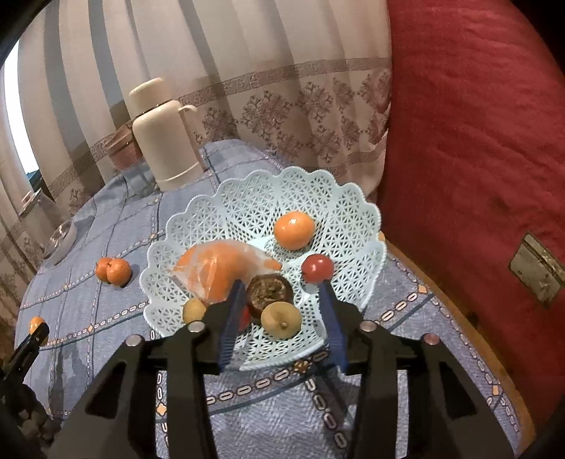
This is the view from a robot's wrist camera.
Input: i need the depth for the point at x=322, y=294
Use centimetres. Use a full sentence.
Output: In camera coordinates, the point at x=322, y=294 has a depth of 11.0 centimetres.
Input: i need the depth for the basket located at x=357, y=208
Use centimetres. Use a full sentence.
Output: In camera coordinates, the basket located at x=357, y=208 has a depth of 18.9 centimetres.
Input: i need the depth for the tan fruit located at x=281, y=317
Use centimetres. Use a full sentence.
Output: In camera coordinates, the tan fruit located at x=281, y=317 has a depth of 14.7 centimetres.
Input: i need the depth for the point at x=239, y=61
Use centimetres. Use a full sentence.
Output: In camera coordinates, the point at x=239, y=61 has a depth of 47.1 centimetres.
Input: i need the depth for the point at x=415, y=153
Use centimetres. Use a full sentence.
Output: In camera coordinates, the point at x=415, y=153 has a depth of 74.9 centimetres.
